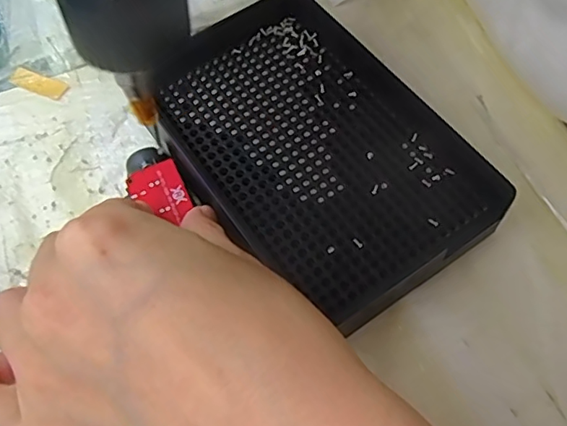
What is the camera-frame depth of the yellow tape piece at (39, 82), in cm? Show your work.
Edge pixels: (11, 75), (66, 93)
True span parallel to the image plane ≈ 2.8 cm
Span in the image = √((66 − 11)² + (93 − 75)²) = 58 px
Focal length ≈ 540 px
Distance = focal length × true span / span in the image = 540 × 2.8 / 58 = 26.1 cm
